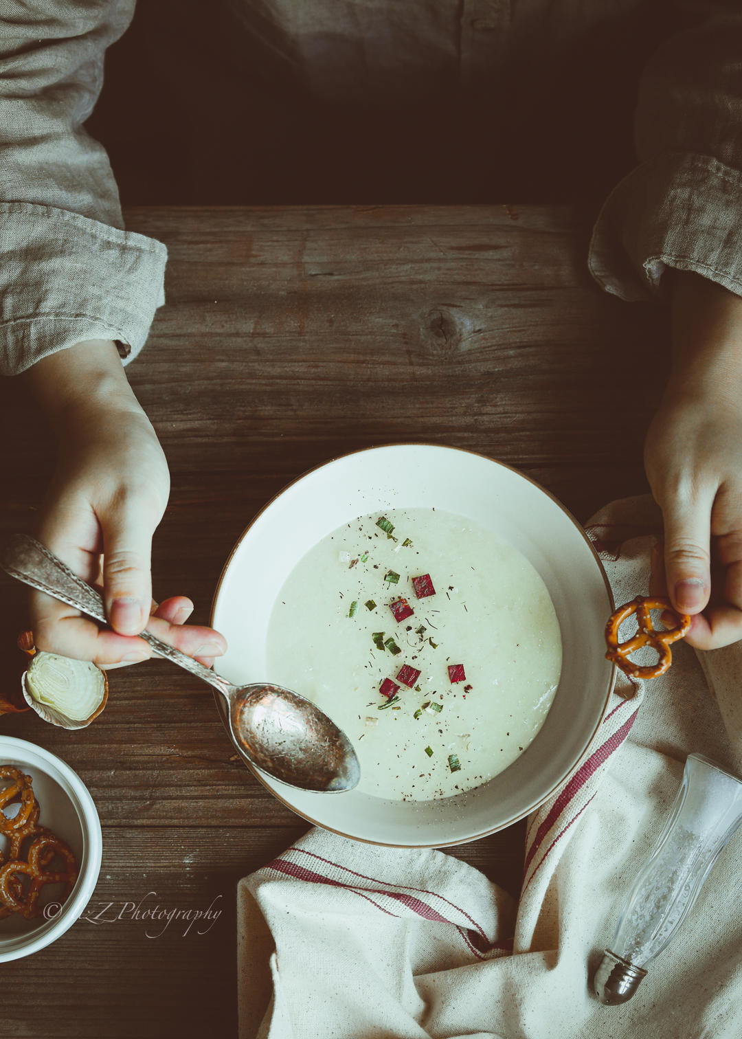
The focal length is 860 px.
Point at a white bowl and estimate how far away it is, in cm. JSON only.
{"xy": [498, 515], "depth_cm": 47.0}
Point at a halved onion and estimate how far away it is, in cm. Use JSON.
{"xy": [64, 689], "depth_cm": 43.6}
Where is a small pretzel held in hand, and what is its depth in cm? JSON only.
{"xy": [644, 636], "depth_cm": 39.2}
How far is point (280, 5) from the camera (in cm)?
49.2
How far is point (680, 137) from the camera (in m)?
0.429
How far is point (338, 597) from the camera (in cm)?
46.6
